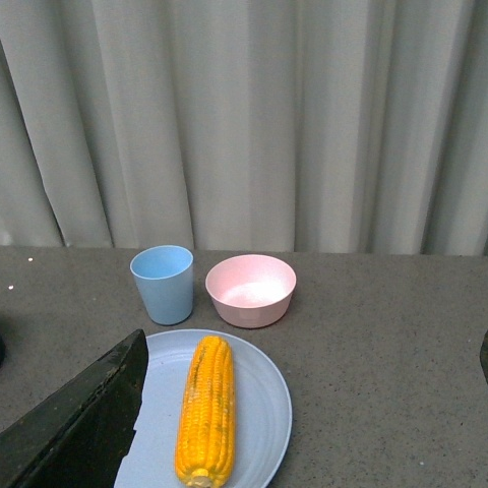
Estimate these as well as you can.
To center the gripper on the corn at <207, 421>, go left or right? Looks like left.
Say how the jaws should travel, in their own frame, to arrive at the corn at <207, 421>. Move the gripper 2.5 inches left, 9.2 inches down and 5.9 inches forward.
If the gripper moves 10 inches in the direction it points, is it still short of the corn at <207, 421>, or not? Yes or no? No.
